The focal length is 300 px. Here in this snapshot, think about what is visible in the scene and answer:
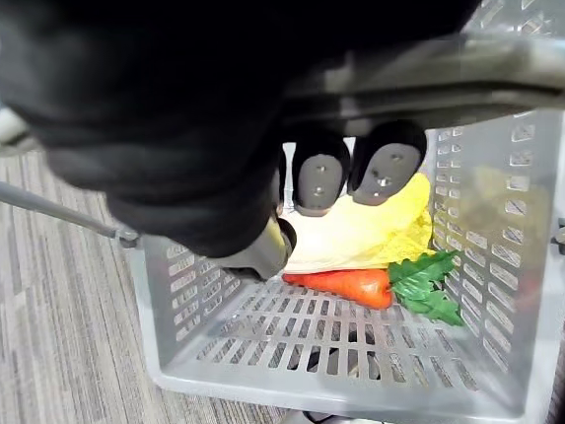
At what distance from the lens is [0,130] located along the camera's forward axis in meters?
0.072

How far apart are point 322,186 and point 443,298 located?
268mm

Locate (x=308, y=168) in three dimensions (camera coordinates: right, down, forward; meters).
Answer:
(0.008, -0.014, 0.097)

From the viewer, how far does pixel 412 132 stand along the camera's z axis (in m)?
0.088

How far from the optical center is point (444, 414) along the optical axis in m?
0.199

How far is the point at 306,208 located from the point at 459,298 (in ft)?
0.841

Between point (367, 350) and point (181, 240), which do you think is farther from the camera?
point (367, 350)

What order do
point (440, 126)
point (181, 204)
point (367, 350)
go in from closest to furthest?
point (181, 204) < point (440, 126) < point (367, 350)

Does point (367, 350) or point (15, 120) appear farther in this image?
point (367, 350)

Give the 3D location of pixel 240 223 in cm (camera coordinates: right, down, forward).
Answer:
(-1.0, 0.3, 7.3)

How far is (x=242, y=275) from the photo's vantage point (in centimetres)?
10.4

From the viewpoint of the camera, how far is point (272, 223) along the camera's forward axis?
90 millimetres

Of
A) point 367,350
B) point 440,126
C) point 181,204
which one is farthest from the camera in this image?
point 367,350

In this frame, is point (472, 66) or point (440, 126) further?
point (440, 126)

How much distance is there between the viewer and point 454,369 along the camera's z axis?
236mm

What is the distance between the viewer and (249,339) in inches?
11.18

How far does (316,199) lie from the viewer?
0.357 ft

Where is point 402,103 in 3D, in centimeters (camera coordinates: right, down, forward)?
(2.9, -2.6, 7.5)

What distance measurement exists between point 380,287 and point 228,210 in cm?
30.3

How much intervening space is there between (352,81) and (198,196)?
0.142 ft

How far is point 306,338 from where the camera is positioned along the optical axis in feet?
0.922

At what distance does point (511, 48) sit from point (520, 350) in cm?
21.9

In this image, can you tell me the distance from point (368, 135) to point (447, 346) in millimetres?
247
